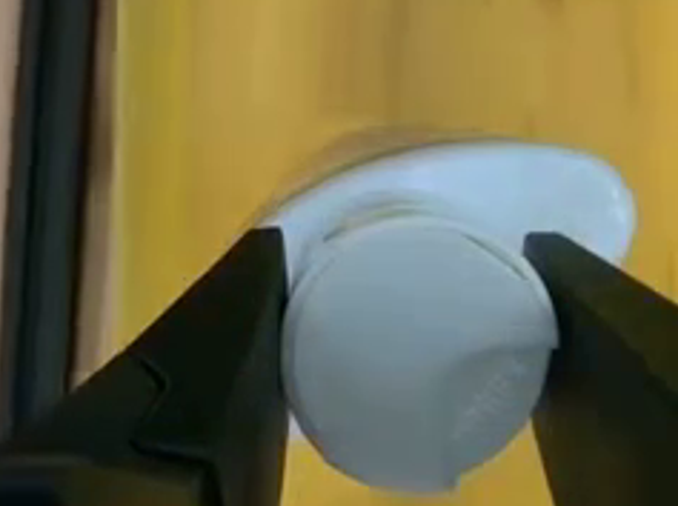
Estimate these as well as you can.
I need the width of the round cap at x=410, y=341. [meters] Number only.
0.03
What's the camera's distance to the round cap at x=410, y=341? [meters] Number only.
0.09
